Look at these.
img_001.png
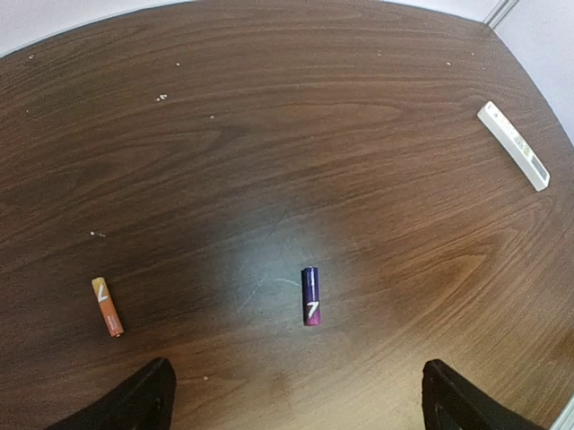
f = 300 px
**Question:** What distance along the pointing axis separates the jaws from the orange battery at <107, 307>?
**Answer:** That'd be 76 mm.

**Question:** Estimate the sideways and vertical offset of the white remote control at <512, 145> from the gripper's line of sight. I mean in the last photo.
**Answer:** That's 302 mm right and 48 mm up.

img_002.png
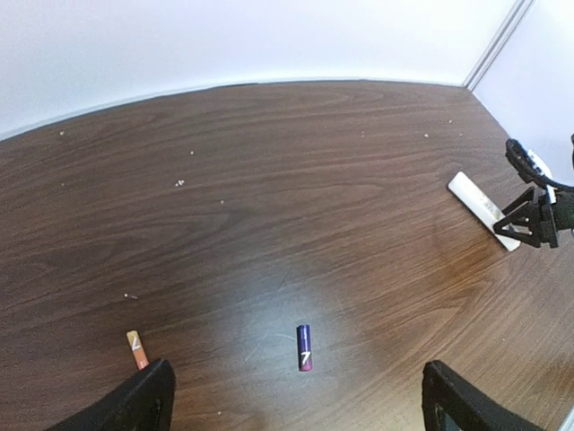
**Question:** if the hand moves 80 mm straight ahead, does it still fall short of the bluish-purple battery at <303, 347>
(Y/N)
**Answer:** Y

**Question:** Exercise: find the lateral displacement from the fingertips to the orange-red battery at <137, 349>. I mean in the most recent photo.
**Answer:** Roughly 140 mm left.

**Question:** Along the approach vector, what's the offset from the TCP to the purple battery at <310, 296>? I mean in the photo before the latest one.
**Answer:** Roughly 113 mm ahead of the tips.

